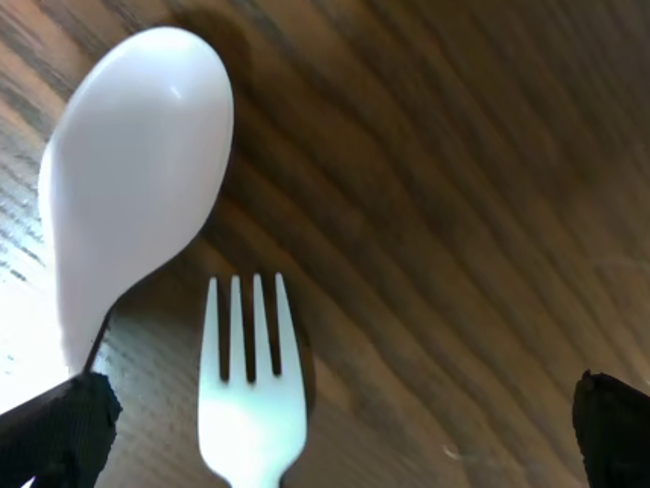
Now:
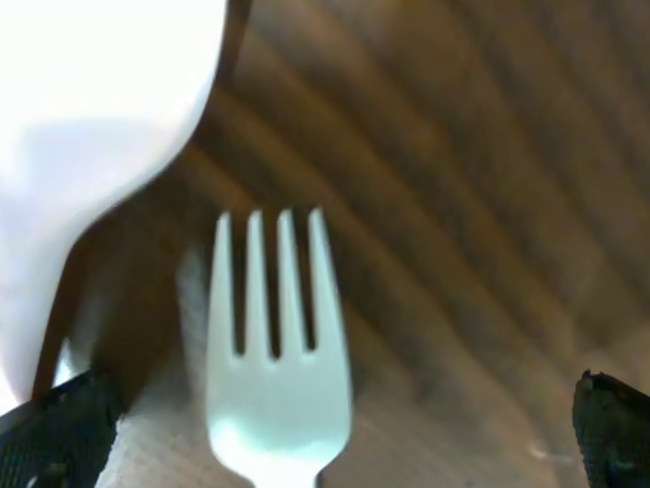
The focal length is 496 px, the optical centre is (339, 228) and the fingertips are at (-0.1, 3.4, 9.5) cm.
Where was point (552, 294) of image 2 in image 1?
[449, 326]
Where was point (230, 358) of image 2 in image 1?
[217, 383]
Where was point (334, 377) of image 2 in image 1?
[294, 396]
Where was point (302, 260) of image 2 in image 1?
[270, 310]
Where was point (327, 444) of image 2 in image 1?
[288, 450]
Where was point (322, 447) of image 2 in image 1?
[284, 453]
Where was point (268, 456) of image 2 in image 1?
[243, 460]
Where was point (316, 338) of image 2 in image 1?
[281, 367]
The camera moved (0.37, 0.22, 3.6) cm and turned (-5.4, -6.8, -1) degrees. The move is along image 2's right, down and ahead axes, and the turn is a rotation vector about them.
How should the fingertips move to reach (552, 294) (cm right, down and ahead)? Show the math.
Same point in image 1: (449, 326)
Lens distortion: small
With the camera's turn undone = (449, 326) rotated by (5.4, 6.8, 1) degrees = (509, 283)
Parallax in x = 509 − 552 = -43 px
Pixels from centre = 509 − 339 = 170 px
Depth = (focal length × move right − pixels from centre × move ahead) / parallax = (496 × 0.37 − 170 × 3.6) / (-43) = (183.52 − 612) / (-43) = -428.48 / (-43) = 10.0 cm
Right of the camera = (x − centre x) × depth / focal length = (552 − 339) × 10.0 / 496 = 4.3 cm
Down from the camera = (y − centre y) × depth / focal length = (294 − 228) × 10.0 / 496 = 1.3 cm
Offset = (right, down, depth) − fingertips = (4.3, 1.3, 10.0) − (-0.1, 3.4, 9.5) = (4.4, -2.1, 0.5) cm
Between the fingers? maybe
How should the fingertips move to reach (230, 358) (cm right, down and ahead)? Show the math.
Same point in image 1: (217, 383)
Lens distortion: small
With the camera's turn undone = (217, 383) rotated by (5.4, 6.8, 1) degrees = (278, 329)
Parallax in x = 278 − 230 = 48 px
Pixels from centre = 278 − 339 = -61 px
Depth = (focal length × move right − pixels from centre × move ahead) / parallax = (496 × 0.37 − (-61) × 3.6) / 48 = (183.52 − (-219.6)) / 48 = 403.12 / 48 = 8.4 cm
Right of the camera = (x − centre x) × depth / focal length = (230 − 339) × 8.4 / 496 = -1.8 cm
Down from the camera = (y − centre y) × depth / focal length = (358 − 228) × 8.4 / 496 = 2.2 cm
Offset = (right, down, depth) − fingertips = (-1.8, 2.2, 8.4) − (-0.1, 3.4, 9.5) = (-1.7, -1.2, -1.1) cm
Between the fingers? maybe
